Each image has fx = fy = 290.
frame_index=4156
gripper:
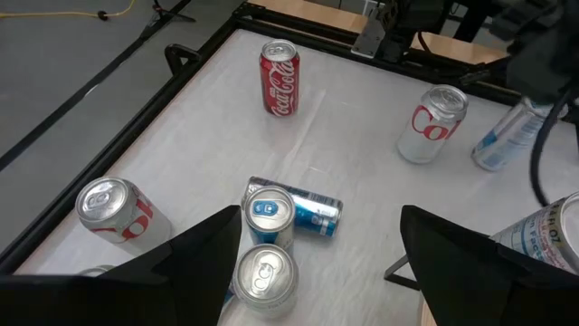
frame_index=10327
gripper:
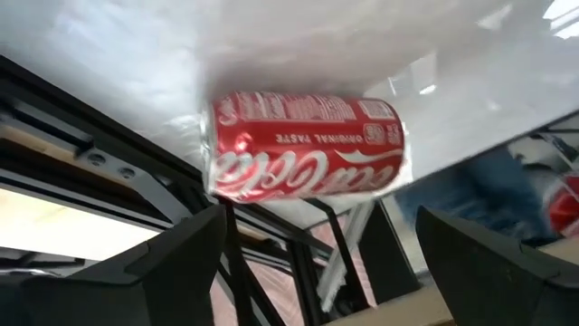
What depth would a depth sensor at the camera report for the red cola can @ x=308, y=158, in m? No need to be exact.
0.16 meters.
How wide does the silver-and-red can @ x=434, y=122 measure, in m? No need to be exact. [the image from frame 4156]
0.06 meters.
